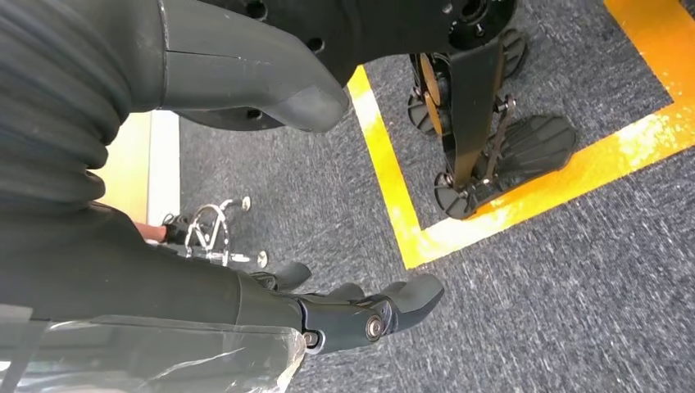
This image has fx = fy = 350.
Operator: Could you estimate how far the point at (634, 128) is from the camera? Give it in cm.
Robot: 47.1 centimetres or so.
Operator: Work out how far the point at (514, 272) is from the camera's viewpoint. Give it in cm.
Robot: The camera is 55.6 centimetres from the point at (514, 272).
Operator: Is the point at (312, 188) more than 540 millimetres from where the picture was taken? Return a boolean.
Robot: True
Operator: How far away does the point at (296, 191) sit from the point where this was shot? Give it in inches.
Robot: 39.6 inches.
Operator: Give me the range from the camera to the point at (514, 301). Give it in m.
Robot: About 0.549 metres from the camera.
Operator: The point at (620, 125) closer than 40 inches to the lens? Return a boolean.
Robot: True
